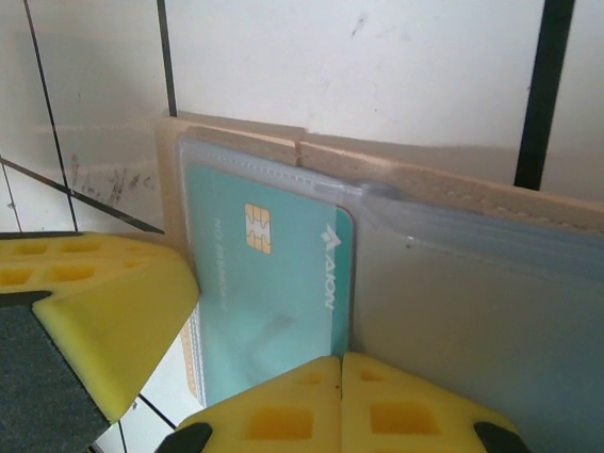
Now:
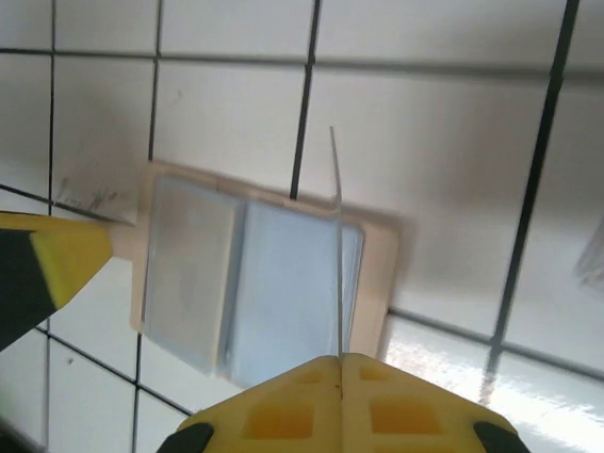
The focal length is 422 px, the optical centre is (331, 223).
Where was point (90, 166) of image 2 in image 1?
[97, 135]
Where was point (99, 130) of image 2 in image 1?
[95, 70]
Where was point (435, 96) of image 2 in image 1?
out of view
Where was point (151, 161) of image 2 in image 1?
[174, 117]
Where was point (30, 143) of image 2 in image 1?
[30, 105]
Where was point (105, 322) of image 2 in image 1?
[161, 369]
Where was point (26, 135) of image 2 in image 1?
[24, 95]
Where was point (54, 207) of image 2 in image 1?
[74, 199]
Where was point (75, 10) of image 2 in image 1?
out of view
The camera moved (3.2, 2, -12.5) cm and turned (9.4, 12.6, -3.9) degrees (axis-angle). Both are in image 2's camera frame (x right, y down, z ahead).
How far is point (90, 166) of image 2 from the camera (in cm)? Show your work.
Match in image 1: (97, 135)
Lens distortion: small
Corrected for the turn = (97, 135) rotated by (-9.4, -12.6, 3.9) degrees = (-29, 176)
Disparity in x = -29 - 90 = -119 px
Pixels from centre = -29 - 331 = -360 px
Depth = (focal length · move right - pixels from centre · move ahead) / disparity = (422 · 3.2 - (-360) · (-12.5)) / (-119) = (1350.4 - 4500) / (-119) = -3149.6 / (-119) = 26.5 cm
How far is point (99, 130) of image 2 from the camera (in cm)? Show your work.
Match in image 1: (95, 70)
Lens distortion: small
Corrected for the turn = (95, 70) rotated by (-9.4, -12.6, 3.9) degrees = (-18, 107)
Disparity in x = -18 - 99 = -117 px
Pixels from centre = -18 - 331 = -349 px
Depth = (focal length · move right - pixels from centre · move ahead) / disparity = (422 · 3.2 - (-349) · (-12.5)) / (-117) = (1350.4 - 4362.5) / (-117) = -3012.1 / (-117) = 25.7 cm
